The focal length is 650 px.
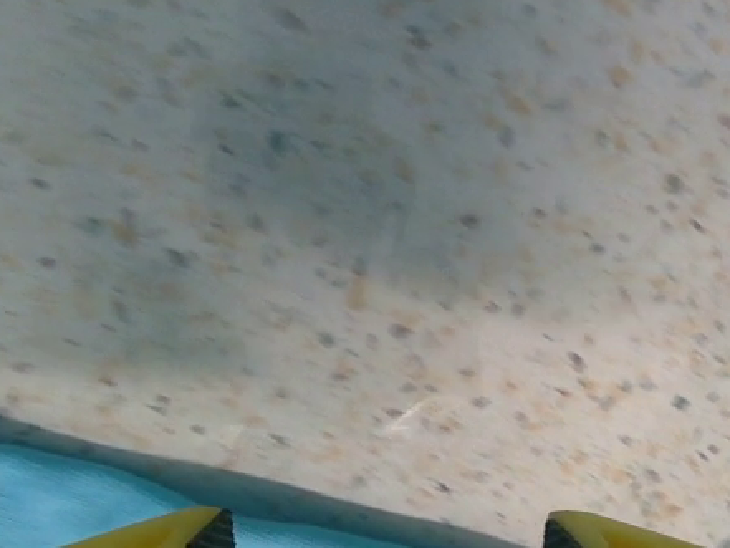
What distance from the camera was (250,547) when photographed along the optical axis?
4.80 inches

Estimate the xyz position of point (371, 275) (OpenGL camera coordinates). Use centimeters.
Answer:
(0.1, 0.0, -11.6)

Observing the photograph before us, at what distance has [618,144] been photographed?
0.382 feet

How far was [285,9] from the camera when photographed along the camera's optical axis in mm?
105

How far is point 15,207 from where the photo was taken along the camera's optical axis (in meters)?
0.106

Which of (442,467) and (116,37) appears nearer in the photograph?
(116,37)

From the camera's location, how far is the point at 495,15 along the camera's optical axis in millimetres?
109

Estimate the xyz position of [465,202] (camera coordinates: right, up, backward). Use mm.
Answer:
(18, 13, -115)

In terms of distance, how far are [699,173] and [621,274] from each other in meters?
0.023

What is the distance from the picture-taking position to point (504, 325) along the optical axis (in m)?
0.121

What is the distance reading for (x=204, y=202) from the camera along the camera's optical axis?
0.359ft

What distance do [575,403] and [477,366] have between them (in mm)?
22

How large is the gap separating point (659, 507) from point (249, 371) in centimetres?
9.2

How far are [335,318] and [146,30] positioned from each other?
56mm

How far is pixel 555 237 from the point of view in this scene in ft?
0.389

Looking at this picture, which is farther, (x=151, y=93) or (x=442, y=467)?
(x=442, y=467)

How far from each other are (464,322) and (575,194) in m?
0.031

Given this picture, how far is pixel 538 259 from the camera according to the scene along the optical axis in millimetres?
119

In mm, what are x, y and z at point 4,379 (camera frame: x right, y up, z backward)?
(-62, -18, -111)

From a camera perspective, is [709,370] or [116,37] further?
[709,370]
